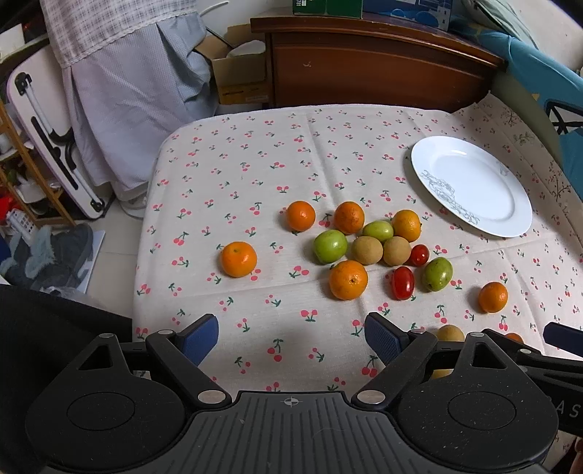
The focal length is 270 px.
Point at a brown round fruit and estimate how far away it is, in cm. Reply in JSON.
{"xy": [397, 249], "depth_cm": 23.9}
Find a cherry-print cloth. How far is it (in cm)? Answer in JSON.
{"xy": [227, 175], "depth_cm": 32.8}
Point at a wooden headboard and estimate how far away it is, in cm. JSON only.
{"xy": [375, 58], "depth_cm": 38.0}
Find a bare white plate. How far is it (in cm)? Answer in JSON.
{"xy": [478, 190], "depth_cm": 31.1}
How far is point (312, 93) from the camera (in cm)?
45.5
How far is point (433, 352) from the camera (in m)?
0.083
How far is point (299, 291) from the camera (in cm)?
23.9
